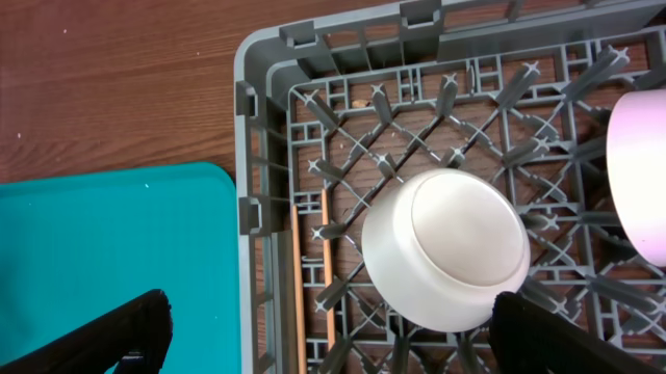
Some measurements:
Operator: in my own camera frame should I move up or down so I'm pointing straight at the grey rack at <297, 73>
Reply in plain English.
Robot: It has to go up to point at the grey rack.
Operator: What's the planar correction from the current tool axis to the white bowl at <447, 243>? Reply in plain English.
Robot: The in-plane displacement from the gripper axis to the white bowl at <447, 243> amounts to 7.4 cm to the right and 5.1 cm down.
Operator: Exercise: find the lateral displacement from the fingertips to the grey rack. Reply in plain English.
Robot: 3.3 cm to the left.
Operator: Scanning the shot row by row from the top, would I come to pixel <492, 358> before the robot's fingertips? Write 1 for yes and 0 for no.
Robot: 0.
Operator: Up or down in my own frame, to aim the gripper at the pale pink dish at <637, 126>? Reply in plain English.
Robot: In the gripper frame, pointing straight at the pale pink dish at <637, 126> requires the gripper to move up.
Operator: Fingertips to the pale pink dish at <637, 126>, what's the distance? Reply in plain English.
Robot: 21.8 cm, roughly.
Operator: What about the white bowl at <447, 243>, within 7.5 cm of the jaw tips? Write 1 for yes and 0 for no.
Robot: 0
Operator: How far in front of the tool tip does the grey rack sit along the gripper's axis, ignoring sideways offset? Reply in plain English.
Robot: Estimated 26.6 cm.
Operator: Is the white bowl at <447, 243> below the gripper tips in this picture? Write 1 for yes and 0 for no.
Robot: 0.
